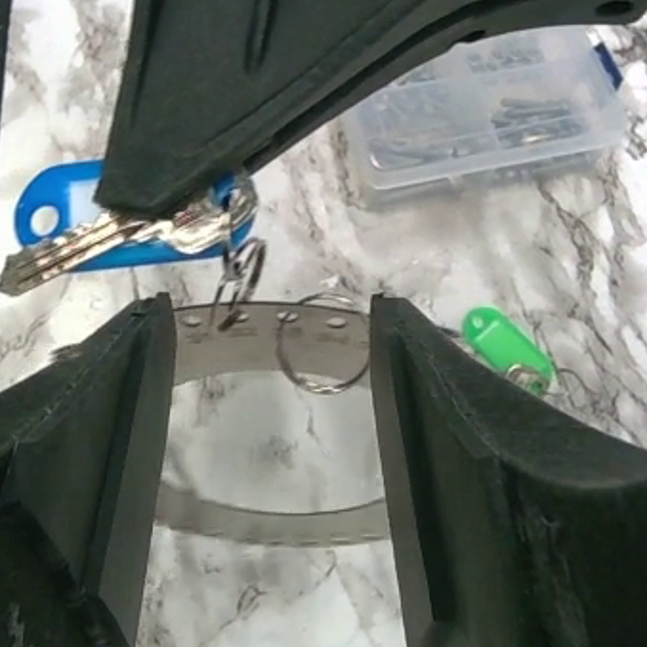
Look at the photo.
Would a sideways shift to the camera's right take the gripper away from or toward the green-headed key at (506, 342)? Toward
If one person said the green-headed key at (506, 342) is left of the blue-headed key at (63, 205) and another said the blue-headed key at (63, 205) is left of the green-headed key at (506, 342), which claim would be wrong, the first claim or the second claim? The first claim
If the blue-headed key at (63, 205) were picked up and set down right beside the green-headed key at (506, 342), would it have moved mostly away from the camera or toward the camera? Away from the camera
